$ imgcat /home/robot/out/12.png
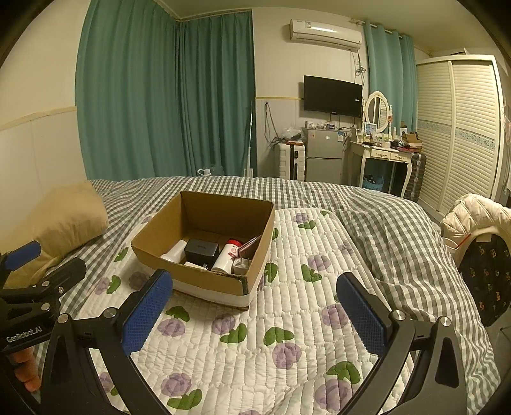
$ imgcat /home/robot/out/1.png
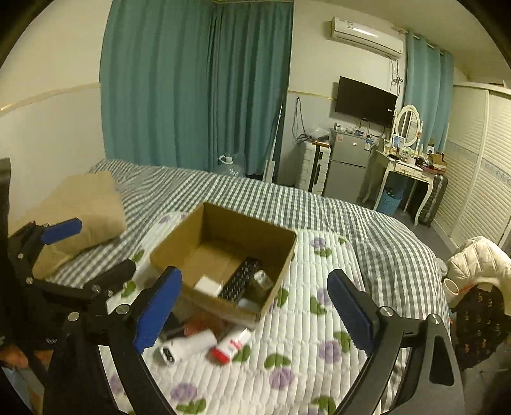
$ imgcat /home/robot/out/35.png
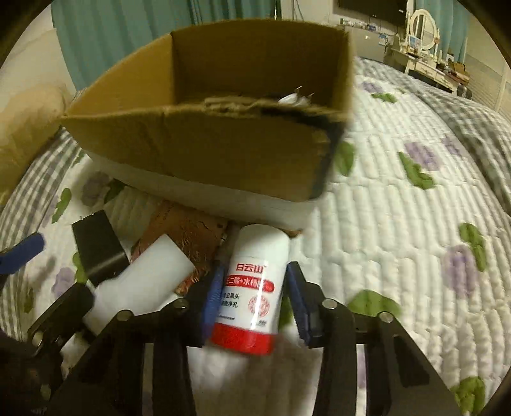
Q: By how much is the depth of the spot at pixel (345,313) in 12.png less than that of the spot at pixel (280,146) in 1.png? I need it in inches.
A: 79.9 in.
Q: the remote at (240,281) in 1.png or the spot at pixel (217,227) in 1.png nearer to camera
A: The remote at (240,281) in 1.png.
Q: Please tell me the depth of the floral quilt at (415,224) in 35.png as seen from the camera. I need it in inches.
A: 4.7 in.
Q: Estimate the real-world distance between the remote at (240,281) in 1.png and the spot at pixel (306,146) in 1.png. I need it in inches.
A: 67.4 in.
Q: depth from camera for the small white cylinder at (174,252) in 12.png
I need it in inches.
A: 14.9 in.
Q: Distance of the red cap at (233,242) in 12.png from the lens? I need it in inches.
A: 15.1 in.
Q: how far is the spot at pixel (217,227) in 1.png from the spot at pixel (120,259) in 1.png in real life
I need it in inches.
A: 9.8 in.
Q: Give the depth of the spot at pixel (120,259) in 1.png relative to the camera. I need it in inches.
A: 14.4 in.
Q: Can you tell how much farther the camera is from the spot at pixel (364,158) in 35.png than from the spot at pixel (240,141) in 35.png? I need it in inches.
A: 3.7 in.
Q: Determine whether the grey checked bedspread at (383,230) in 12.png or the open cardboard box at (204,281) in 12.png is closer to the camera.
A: The open cardboard box.
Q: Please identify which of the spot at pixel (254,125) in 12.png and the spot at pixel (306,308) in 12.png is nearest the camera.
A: The spot at pixel (306,308) in 12.png.
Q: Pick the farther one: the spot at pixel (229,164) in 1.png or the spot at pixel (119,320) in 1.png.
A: The spot at pixel (229,164) in 1.png.
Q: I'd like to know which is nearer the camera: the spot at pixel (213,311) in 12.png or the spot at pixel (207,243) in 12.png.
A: The spot at pixel (213,311) in 12.png.
